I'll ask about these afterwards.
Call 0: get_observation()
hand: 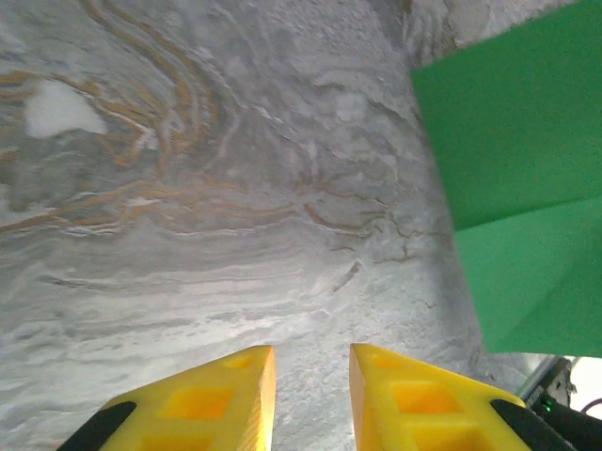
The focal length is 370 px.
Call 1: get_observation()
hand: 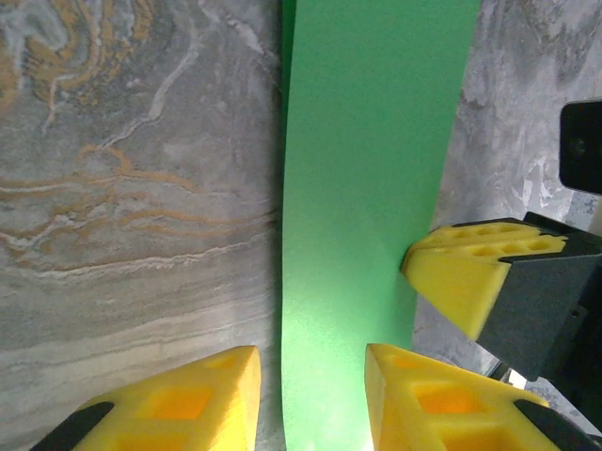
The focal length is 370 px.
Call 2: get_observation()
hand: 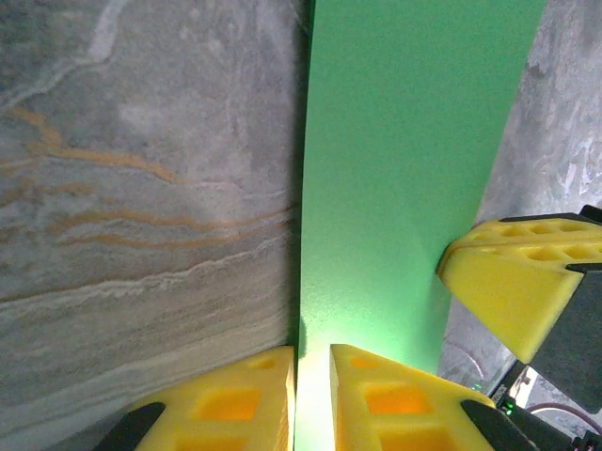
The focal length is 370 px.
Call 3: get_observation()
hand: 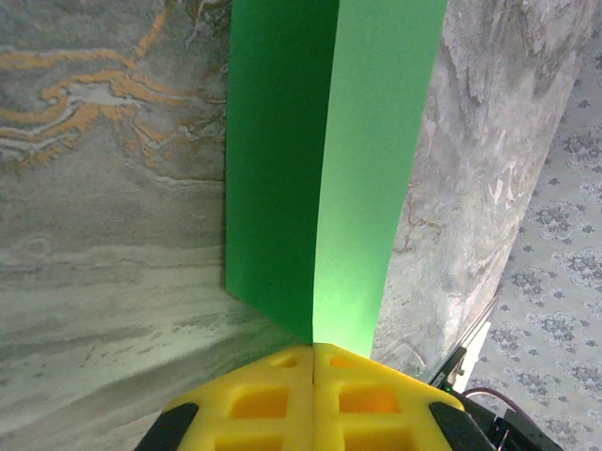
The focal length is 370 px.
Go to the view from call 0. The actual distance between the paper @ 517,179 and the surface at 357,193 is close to 9.6 centimetres.
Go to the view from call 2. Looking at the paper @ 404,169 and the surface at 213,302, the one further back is the paper @ 404,169.
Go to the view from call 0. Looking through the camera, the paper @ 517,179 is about 21.5 centimetres away.
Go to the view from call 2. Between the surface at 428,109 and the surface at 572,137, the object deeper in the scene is the surface at 572,137.
